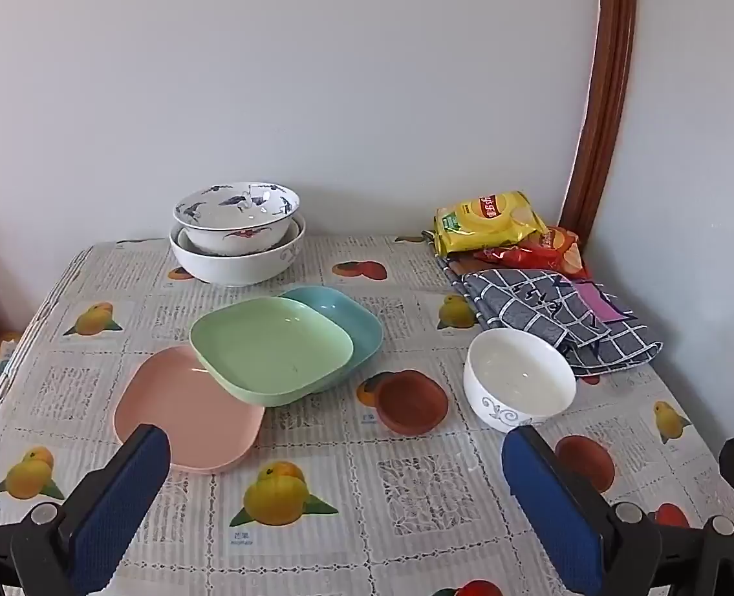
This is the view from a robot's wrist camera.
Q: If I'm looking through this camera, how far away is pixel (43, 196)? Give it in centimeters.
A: About 52.4 cm.
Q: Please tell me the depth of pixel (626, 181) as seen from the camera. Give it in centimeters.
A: About 64.9 cm.
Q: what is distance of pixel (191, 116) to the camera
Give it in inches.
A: About 21.4 in.
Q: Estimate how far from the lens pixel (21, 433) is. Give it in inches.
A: About 10.9 in.
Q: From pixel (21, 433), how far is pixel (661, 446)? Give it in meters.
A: About 0.732 m.
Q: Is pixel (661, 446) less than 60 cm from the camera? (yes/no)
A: Yes.
